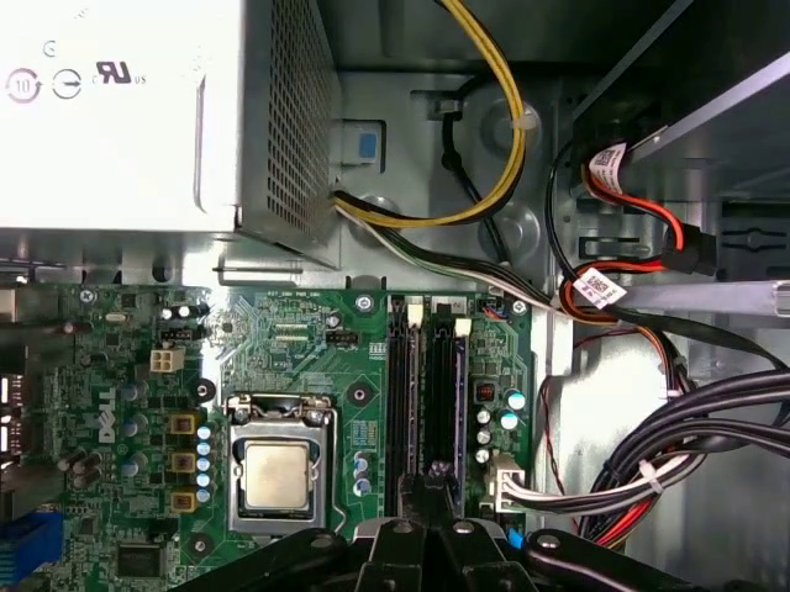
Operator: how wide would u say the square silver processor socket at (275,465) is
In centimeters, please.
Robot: Approximately 3.0 centimeters
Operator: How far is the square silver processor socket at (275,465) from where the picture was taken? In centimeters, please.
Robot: Approximately 22.7 centimeters
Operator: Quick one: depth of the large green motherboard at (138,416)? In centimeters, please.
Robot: Approximately 23.3 centimeters
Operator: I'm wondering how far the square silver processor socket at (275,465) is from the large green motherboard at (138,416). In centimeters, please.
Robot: Approximately 7.1 centimeters
